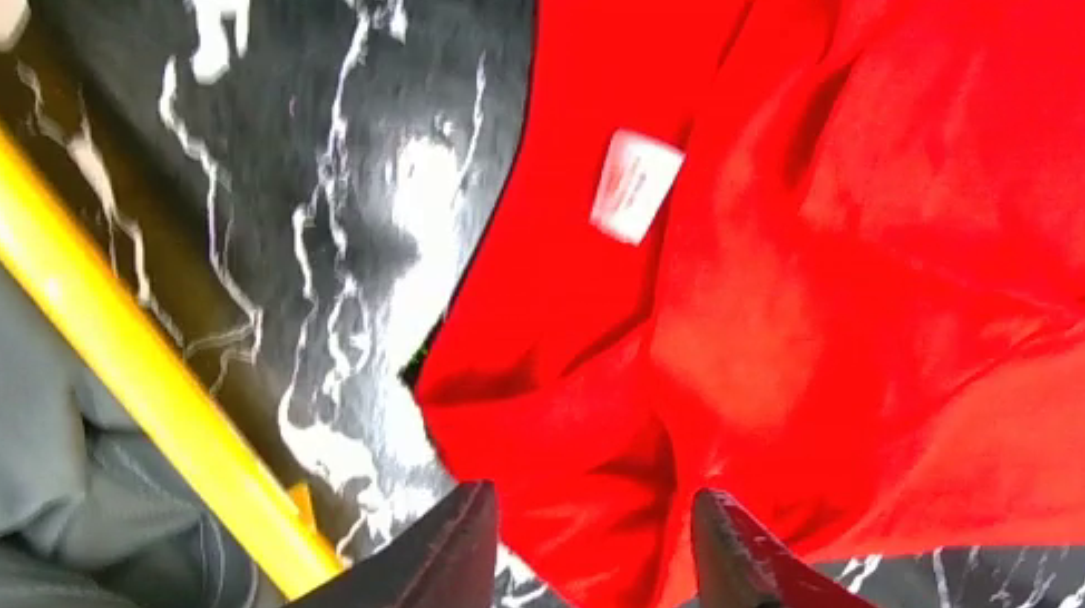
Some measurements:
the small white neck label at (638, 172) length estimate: 2.8 centimeters.
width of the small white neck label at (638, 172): 1.8 centimeters.
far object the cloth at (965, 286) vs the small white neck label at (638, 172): The cloth.
